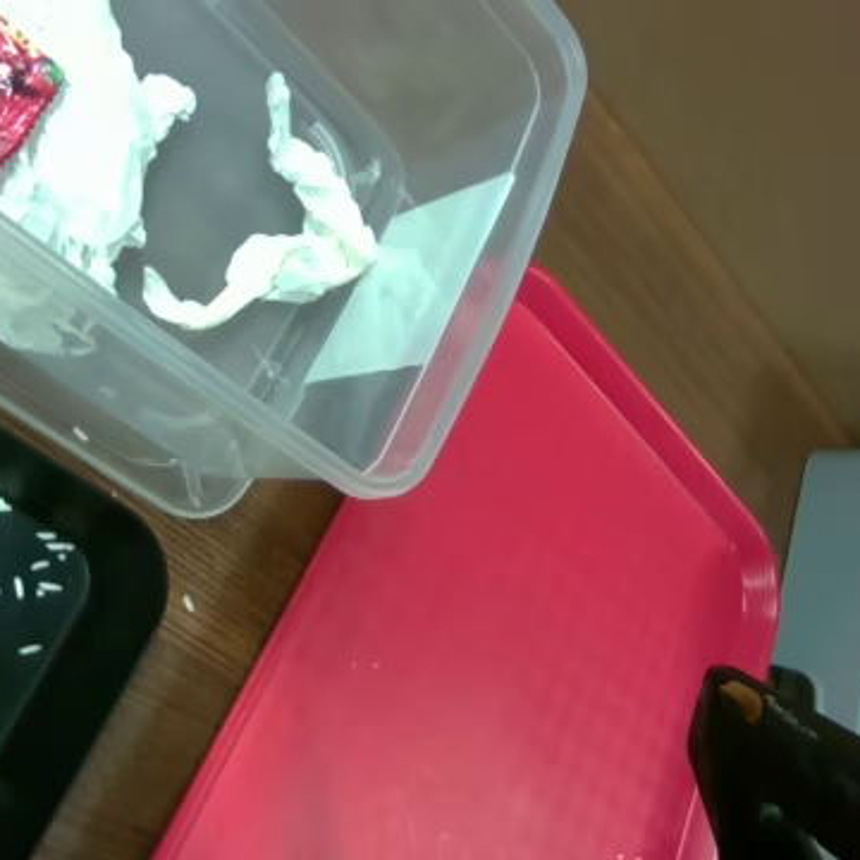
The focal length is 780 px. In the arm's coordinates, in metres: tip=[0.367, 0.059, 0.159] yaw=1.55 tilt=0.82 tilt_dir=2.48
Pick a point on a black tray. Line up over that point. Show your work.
Black tray: at (75, 650)
Where the gripper would land: (12, 619)
Gap right in the picture ≈ 0.018 m
Gap up in the picture ≈ -0.010 m
Picture right, in the arm's axes = (cos(yaw), sin(yaw)) = (cos(1.55), sin(1.55)) = (0.021, 1.000)
Picture up, in the arm's axes = (-sin(yaw), cos(yaw)) = (-1.000, 0.021)
Move = gap right * picture right + gap up * picture up = 0.018 * (0.021, 1.000) + (-0.010) * (-1.000, 0.021) = (0.010, 0.018) m
Goal = tip + move = (0.367, 0.059) + (0.010, 0.018) = (0.377, 0.077) m
Length of the move = sqrt(0.010^2 + 0.018^2) = 0.021 m
Lined up to begin with (within 0.02 m)? 0.021 >= 0.02, so no
